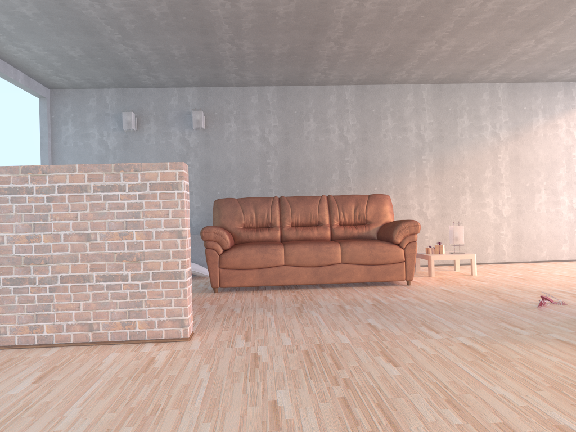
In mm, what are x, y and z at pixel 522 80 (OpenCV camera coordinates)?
(3151, -1827, 6708)

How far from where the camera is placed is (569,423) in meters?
1.65

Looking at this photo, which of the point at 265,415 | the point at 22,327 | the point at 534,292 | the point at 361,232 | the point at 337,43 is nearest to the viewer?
the point at 265,415

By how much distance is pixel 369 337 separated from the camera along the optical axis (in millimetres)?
2890

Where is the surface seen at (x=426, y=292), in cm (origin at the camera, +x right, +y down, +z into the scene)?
(126, 69, 452)

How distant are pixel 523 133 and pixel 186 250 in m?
5.62

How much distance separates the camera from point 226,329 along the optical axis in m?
3.21

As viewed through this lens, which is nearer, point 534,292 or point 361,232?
point 534,292

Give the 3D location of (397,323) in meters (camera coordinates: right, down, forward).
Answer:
(0.71, 0.70, 3.24)

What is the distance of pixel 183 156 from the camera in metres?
6.56

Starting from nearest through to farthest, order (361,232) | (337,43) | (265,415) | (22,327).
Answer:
(265,415), (22,327), (337,43), (361,232)

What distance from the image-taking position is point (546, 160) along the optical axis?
270 inches

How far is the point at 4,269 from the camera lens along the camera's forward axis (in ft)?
9.44

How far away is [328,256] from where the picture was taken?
4894 millimetres

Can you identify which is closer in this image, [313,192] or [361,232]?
[361,232]

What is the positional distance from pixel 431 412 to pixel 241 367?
0.95 meters

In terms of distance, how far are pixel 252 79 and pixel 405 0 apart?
2.61 metres

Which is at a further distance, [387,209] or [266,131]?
[266,131]

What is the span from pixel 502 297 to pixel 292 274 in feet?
6.19

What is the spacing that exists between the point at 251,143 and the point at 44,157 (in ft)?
8.70

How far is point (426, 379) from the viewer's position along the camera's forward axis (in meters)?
2.12

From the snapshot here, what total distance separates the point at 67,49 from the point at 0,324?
3.20m

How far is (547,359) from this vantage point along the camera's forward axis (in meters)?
2.37
